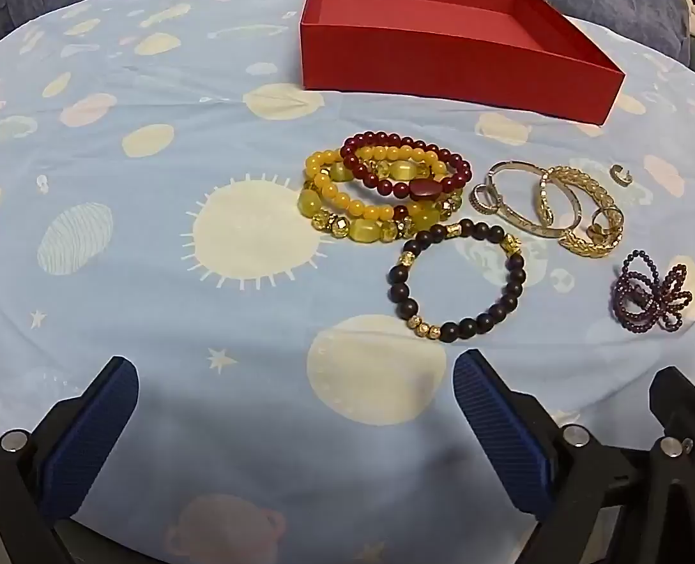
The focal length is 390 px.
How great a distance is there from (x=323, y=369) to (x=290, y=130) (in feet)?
0.46

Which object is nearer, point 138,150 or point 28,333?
point 28,333

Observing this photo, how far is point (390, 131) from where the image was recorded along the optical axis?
217mm

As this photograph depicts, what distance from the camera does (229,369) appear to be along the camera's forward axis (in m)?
0.14

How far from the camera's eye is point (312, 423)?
0.428ft

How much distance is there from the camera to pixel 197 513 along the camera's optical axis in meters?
0.11

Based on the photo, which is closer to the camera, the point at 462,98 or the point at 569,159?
the point at 569,159

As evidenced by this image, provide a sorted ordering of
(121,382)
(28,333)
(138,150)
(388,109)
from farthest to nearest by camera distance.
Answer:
(388,109)
(138,150)
(28,333)
(121,382)

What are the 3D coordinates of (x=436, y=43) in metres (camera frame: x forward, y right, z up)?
(0.206, 0.060, 0.144)

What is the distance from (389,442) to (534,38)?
41.5cm

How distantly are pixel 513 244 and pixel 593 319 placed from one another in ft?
0.18

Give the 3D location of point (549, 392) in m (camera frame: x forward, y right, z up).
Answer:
(0.141, 0.083, -0.046)

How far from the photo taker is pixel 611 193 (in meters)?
0.21

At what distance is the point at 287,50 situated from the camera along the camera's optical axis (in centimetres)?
27.1

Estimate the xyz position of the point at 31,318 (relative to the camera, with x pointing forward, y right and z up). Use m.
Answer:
(0.138, -0.143, -0.021)

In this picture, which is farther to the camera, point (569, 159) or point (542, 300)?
point (569, 159)

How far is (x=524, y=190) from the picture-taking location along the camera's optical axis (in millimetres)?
201

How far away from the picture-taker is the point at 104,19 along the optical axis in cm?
33.8

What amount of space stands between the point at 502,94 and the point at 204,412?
258mm

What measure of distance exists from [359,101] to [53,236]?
20.0 centimetres

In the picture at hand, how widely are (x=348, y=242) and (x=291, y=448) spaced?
9.1 centimetres

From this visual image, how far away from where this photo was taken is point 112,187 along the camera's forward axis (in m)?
0.18

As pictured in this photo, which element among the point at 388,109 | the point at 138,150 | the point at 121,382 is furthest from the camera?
the point at 388,109
